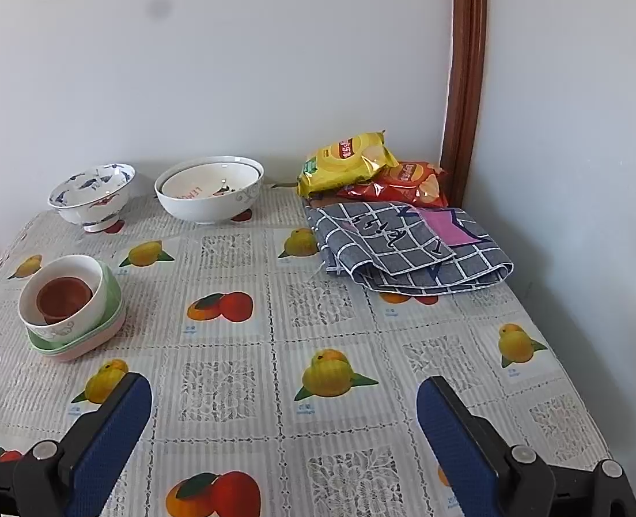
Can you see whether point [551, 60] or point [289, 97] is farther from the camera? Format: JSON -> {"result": "point [289, 97]"}
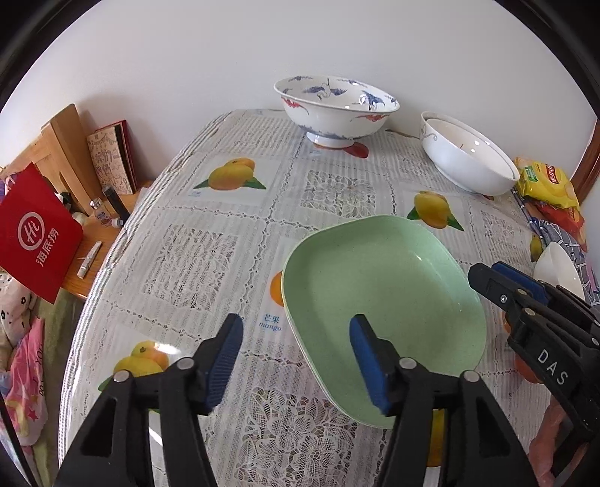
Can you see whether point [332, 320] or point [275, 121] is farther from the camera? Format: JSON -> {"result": "point [275, 121]"}
